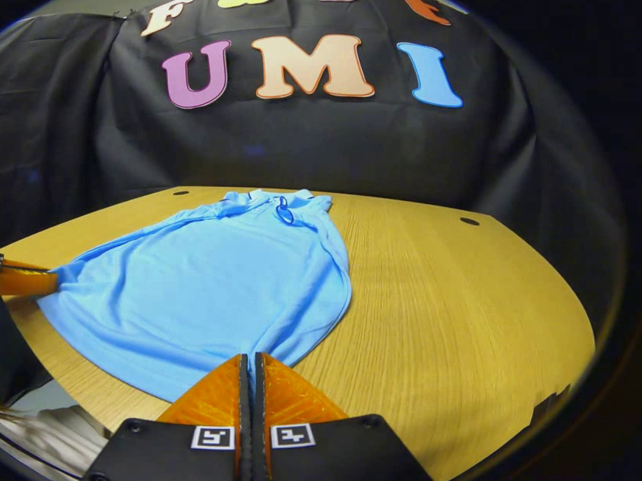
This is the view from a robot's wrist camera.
1. which one closer to camera, the spot at (78, 363) or the wooden table @ (452, 299)?
Of the spot at (78, 363) and the wooden table @ (452, 299), the one in front from the camera's view is the spot at (78, 363).
2. Which is more close to camera, the light blue shirt @ (211, 285) or the spot at (119, 221)?
For the light blue shirt @ (211, 285) versus the spot at (119, 221), closer to the camera is the light blue shirt @ (211, 285).
3. From the camera's viewpoint, is the spot at (86, 309) closer in than the spot at (407, 193)? Yes or no?
yes
4. So how far away from us is the spot at (353, 99) in this picture?
Seen from the camera, the spot at (353, 99) lies at a depth of 24.9 in.
5. I'd like the distance from the camera to the spot at (278, 111).
The camera is separated from the spot at (278, 111) by 26.3 in.
6. how far is the wooden table @ (452, 299) from the light blue shirt @ (211, 285) in real life
The straight-line distance between the light blue shirt @ (211, 285) and the wooden table @ (452, 299) is 10.7 in.
7. What's the distance to the spot at (296, 429) from the camera position?
From the lens, the spot at (296, 429) is about 2.3 in away.
